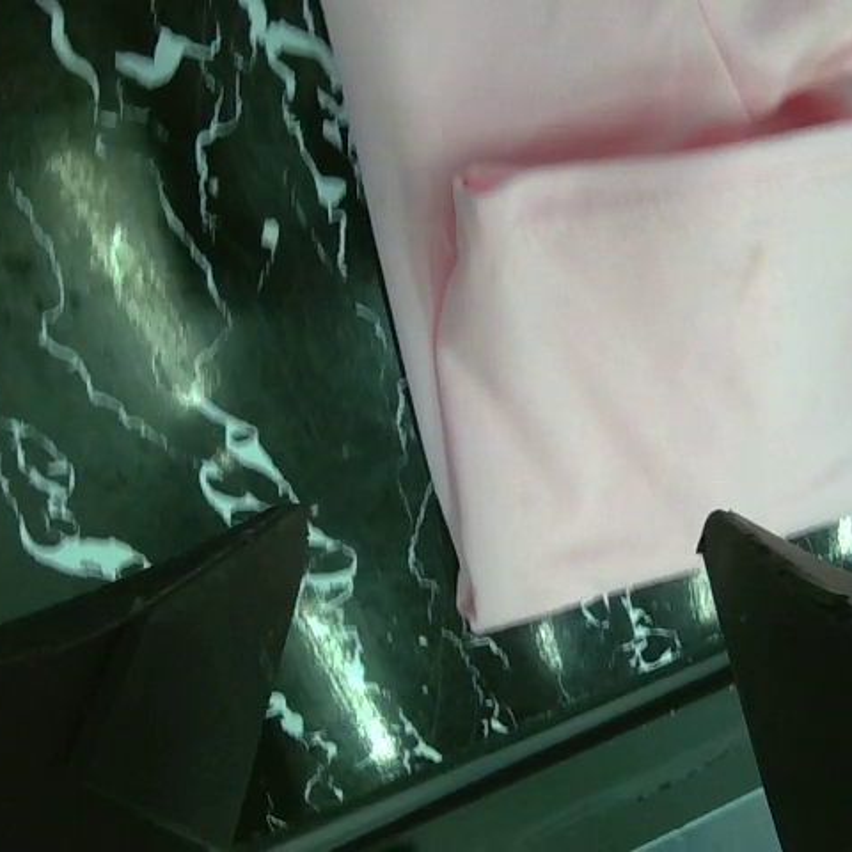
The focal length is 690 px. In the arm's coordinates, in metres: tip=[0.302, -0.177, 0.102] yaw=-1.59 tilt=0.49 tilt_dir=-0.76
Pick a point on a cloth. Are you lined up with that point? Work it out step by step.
Cloth: pixel (648, 212)
Going straight down, the gripper lands at: (416, 366)
Gap right in the picture: about 0.065 m
Gap up in the picture: about 0.049 m
Picture right, in the arm's axes = (cos(yaw), sin(yaw)) = (cos(-1.59), sin(-1.59)) = (-0.019, -1.000)
Picture up, in the arm's axes = (-sin(yaw), cos(yaw)) = (1.000, -0.019)
Move = gap right * picture right + gap up * picture up = 0.065 * (-0.019, -1.000) + 0.049 * (1.000, -0.019) = (0.048, -0.066) m
New position = tip + move = (0.302, -0.177) + (0.048, -0.066) = (0.350, -0.243) m
Distance to move = sqrt(0.048^2 + (-0.066)^2) = 0.082 m
Lined up (within 0.02 m)? 0.082 >= 0.02, so no
